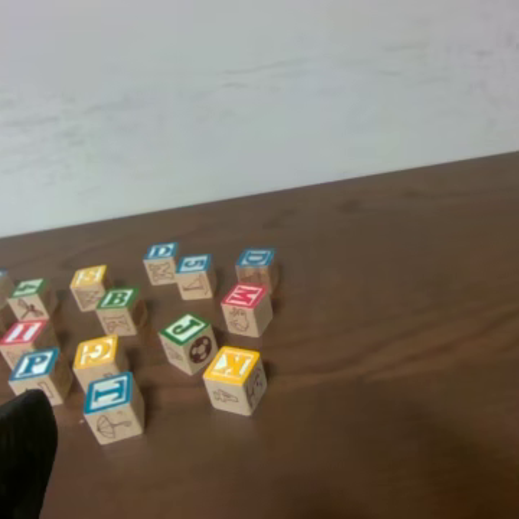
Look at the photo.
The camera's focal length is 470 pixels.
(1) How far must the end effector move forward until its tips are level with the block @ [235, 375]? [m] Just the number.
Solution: 0.170
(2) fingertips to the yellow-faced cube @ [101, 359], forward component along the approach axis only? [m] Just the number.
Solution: 0.200
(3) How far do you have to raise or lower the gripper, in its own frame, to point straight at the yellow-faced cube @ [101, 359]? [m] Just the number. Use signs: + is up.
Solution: -0.133
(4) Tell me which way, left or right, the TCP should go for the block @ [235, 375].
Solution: left
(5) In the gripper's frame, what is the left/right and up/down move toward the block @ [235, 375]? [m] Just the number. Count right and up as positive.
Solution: [-0.030, -0.123]
